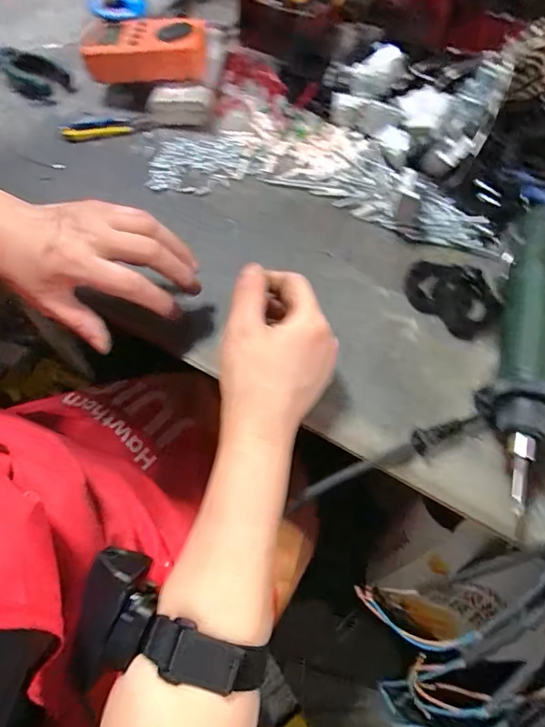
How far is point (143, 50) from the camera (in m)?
0.432
